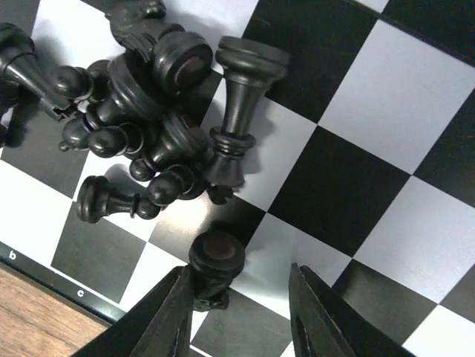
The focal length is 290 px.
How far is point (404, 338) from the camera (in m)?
0.098
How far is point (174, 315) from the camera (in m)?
0.075
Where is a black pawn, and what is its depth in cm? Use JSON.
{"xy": [109, 141], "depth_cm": 7.5}
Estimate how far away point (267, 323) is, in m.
0.104
